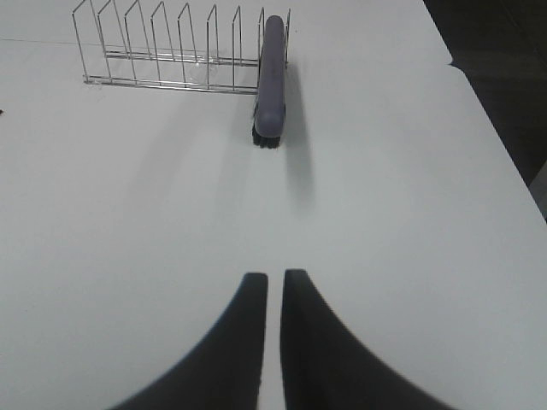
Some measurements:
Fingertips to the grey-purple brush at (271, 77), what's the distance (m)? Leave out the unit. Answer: 0.378
